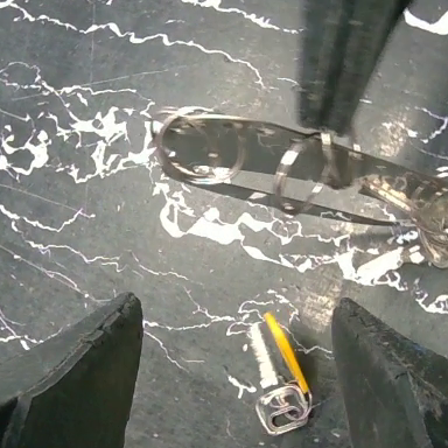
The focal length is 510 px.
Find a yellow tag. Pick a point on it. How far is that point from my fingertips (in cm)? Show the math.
Where the fingertips would meet: at (234, 305), depth ~ 14.9 cm
Yellow tag: at (281, 338), depth ~ 24.9 cm
Ahead = object depth - fingertip depth = 24.9 - 14.9 = 10.0 cm
Right of the fingertips ~ 2.2 cm
Down from the fingertips ~ 2.9 cm
Total distance = sqrt(ahead**2 + right**2 + down**2) = sqrt(10.0**2 + 2.2**2 + 2.9**2) = 10.6 cm
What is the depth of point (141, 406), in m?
0.272
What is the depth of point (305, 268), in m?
0.257
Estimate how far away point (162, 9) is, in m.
0.313
